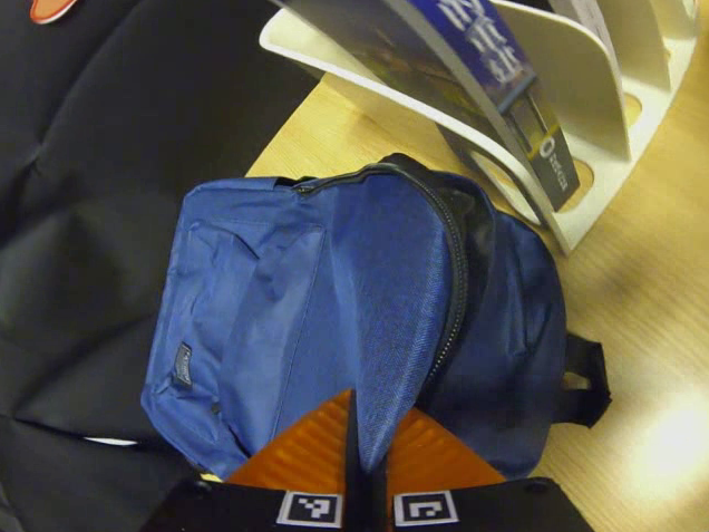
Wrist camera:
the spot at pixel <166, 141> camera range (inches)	17.2
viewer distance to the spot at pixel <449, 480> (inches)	3.2
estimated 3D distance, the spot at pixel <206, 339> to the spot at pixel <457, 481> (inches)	12.6
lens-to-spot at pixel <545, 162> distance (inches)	7.4
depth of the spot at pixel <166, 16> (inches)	11.3
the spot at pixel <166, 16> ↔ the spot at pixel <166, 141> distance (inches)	8.3
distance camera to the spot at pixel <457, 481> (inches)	3.1
